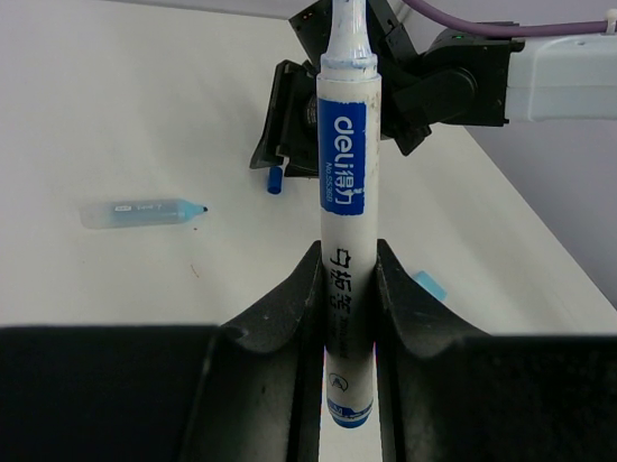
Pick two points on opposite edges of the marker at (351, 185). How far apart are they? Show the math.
Real size ≈ 1.4 cm
Edge pixels: (320, 185), (377, 185)
Size in pixels = 377 − 320 = 57 px
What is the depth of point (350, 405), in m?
0.136
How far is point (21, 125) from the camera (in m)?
0.397
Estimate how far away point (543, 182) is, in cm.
80.7
